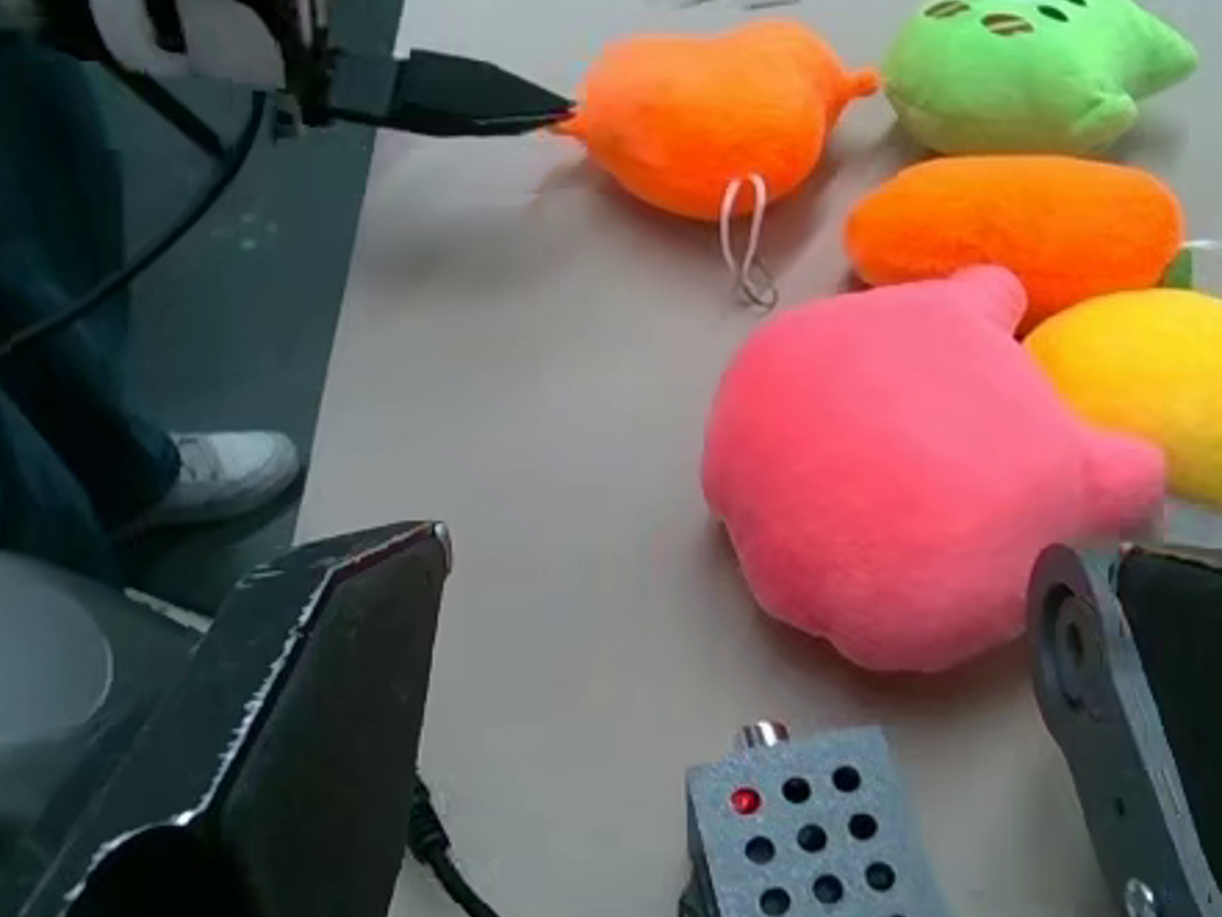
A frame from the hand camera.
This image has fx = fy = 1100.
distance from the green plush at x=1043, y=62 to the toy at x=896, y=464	19.1 cm
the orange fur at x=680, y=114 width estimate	7.4 cm
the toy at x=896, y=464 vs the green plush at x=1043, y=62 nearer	the toy
